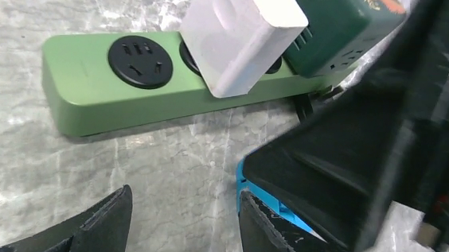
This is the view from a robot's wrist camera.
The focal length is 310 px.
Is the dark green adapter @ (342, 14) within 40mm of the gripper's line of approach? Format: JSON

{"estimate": false}

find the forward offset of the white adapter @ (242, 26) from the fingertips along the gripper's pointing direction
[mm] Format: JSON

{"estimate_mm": 60}

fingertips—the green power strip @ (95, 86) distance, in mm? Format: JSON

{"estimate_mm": 70}

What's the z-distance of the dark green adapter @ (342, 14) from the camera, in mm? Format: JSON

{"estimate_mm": 180}

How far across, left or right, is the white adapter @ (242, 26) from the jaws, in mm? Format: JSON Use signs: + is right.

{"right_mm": 26}

